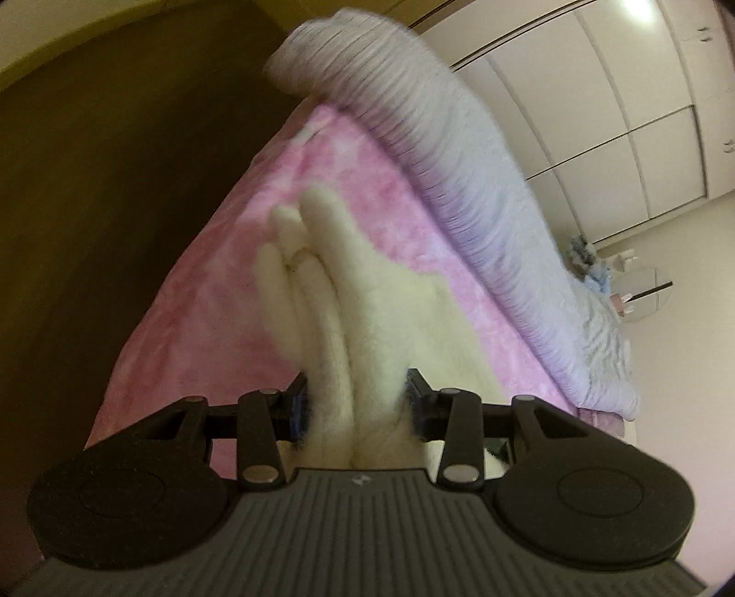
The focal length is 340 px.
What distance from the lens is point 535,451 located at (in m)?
0.062

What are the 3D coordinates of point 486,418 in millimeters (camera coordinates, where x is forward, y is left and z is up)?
(88, -35, -35)

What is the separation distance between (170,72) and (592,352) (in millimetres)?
1956

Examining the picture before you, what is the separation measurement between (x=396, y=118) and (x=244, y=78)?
0.962 m

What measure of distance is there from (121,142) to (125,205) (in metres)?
0.195

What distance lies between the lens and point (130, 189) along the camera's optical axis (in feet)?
2.271

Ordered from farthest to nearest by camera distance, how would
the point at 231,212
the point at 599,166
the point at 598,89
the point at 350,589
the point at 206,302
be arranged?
the point at 599,166
the point at 598,89
the point at 231,212
the point at 206,302
the point at 350,589

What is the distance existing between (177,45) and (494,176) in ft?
3.784

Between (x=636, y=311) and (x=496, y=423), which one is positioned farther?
(x=636, y=311)

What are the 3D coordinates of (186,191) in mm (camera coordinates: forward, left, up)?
(823, 475, 280)

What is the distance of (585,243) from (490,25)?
1.536 metres

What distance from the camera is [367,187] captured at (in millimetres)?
429

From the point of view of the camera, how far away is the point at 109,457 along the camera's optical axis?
53 millimetres

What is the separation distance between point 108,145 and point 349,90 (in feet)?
2.207

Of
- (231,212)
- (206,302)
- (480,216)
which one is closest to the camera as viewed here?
(206,302)

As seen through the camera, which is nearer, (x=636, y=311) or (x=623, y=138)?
(x=623, y=138)

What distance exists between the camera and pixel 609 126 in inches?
60.47

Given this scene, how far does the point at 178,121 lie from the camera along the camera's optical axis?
2.727 feet

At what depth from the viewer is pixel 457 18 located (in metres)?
1.292

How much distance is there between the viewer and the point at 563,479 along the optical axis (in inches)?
2.01

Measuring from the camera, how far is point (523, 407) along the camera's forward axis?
8.5 centimetres

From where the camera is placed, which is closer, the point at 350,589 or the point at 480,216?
the point at 350,589

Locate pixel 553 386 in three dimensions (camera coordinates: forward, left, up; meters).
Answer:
(1.001, -0.652, -0.313)
